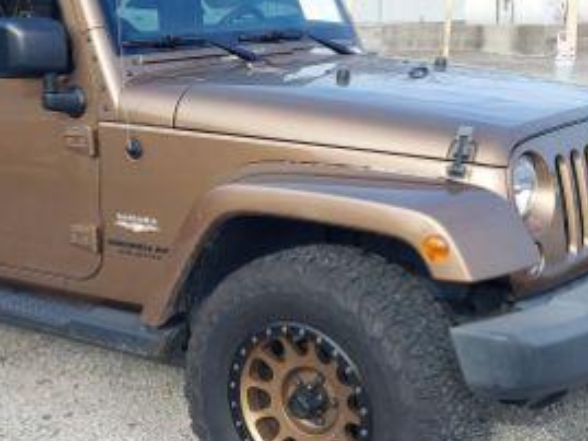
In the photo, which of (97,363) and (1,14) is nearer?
(1,14)

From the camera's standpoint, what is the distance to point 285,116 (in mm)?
3425

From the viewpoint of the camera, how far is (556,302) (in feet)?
10.6

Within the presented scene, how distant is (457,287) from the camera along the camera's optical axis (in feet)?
11.2

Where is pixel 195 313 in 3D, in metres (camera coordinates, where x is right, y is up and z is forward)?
(-0.33, -0.31, 3.69)

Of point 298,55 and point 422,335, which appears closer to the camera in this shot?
point 422,335

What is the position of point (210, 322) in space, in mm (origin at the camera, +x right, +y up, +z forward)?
(-260, -317, 3447)

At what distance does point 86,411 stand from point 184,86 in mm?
1561

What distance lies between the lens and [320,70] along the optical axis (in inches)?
158

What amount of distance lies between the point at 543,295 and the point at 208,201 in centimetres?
105

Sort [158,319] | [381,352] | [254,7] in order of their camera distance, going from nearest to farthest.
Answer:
[381,352] < [158,319] < [254,7]

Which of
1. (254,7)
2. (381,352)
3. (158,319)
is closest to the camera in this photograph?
(381,352)

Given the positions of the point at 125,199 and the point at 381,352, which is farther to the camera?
the point at 125,199

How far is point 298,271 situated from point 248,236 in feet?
1.49

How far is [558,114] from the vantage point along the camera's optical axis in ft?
11.7

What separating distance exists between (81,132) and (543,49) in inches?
841

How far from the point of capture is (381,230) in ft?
10.2

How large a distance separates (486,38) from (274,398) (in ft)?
73.0

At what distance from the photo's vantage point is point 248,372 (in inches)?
136

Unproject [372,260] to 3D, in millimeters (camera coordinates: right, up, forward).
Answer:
(230, -121, 3299)

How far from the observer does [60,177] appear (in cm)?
389

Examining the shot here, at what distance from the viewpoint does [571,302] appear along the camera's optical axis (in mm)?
3235

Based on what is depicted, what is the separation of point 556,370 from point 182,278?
123cm
